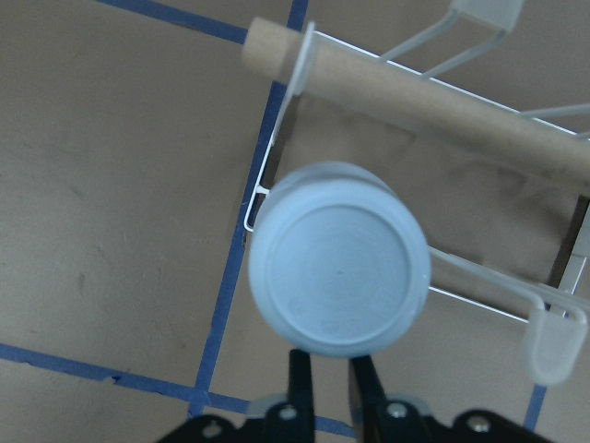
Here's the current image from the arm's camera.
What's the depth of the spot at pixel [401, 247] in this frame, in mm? 138 mm
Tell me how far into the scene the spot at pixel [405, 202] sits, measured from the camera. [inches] 11.4 in
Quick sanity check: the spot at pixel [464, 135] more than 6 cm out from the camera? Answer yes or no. Yes
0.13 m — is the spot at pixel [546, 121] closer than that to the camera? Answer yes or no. No
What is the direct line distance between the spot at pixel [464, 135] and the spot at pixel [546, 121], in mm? 215 mm
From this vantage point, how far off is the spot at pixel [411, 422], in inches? 4.3 in
